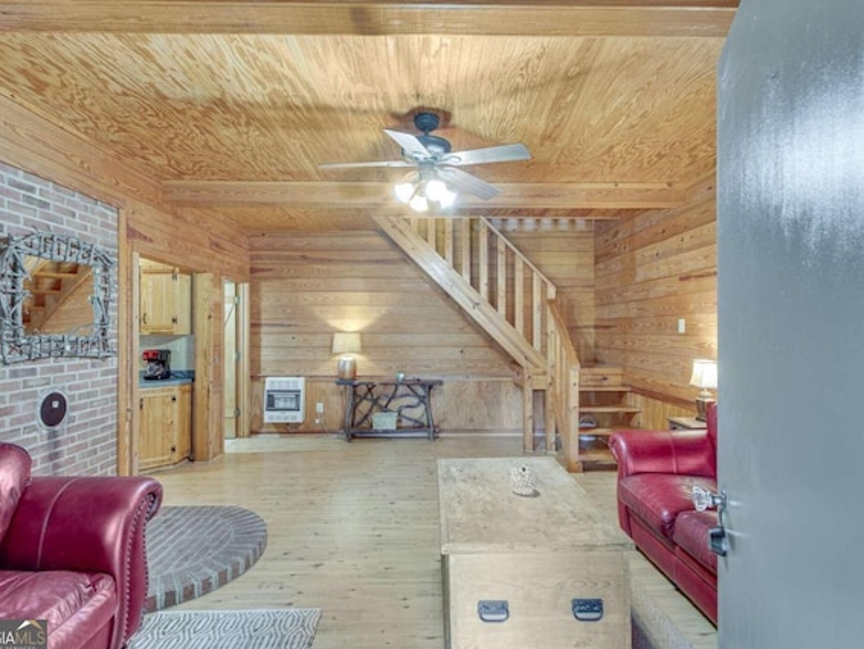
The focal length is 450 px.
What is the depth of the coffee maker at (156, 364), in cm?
490.2
